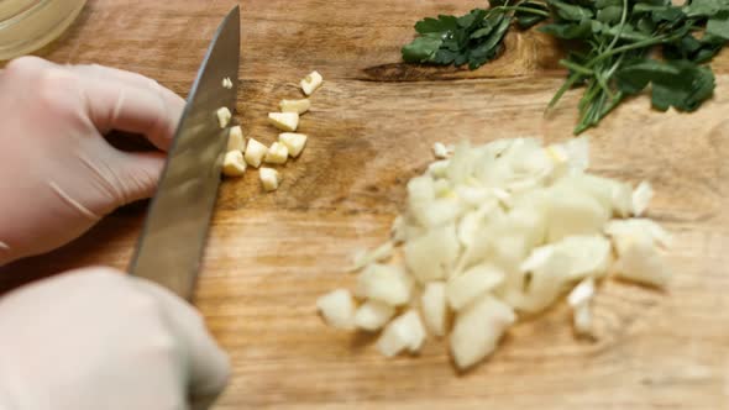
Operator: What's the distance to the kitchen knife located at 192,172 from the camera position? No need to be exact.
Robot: Depth: 54 cm.
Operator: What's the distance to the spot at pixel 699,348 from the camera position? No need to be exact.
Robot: Depth: 49 cm.
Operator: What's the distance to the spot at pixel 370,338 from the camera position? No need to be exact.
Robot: Depth: 51 cm.
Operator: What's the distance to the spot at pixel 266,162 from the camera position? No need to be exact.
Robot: Depth: 58 cm.
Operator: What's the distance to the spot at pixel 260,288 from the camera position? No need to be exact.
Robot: Depth: 53 cm.
